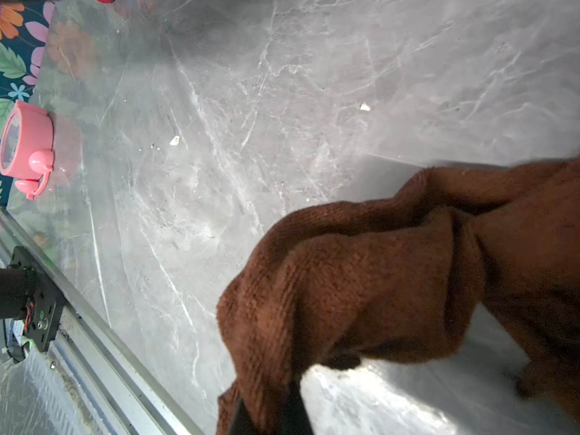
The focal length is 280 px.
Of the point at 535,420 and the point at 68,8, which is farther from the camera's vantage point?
the point at 68,8

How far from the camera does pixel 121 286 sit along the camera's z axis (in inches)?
10.61

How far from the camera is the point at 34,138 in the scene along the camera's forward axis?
1.294 feet

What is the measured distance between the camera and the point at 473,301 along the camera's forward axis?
0.380 ft

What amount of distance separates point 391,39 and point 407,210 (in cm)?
10.1

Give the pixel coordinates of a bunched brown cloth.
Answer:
(368,277)

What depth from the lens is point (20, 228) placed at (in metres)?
0.449

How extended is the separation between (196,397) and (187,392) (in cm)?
1.1

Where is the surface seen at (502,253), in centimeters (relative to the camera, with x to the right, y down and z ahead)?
(7.9, 1.3, 11.4)

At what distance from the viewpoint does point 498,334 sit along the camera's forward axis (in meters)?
0.129

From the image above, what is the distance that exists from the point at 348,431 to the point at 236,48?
0.861 feet

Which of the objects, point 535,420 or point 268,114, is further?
point 268,114

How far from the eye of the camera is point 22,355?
0.363 m

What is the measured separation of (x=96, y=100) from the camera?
35.2 cm

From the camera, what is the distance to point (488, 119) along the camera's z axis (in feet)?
0.464

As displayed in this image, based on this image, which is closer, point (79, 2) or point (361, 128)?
point (361, 128)

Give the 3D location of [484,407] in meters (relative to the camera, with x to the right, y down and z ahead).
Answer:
(0.082, 0.076, 0.128)

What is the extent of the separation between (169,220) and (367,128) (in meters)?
0.179
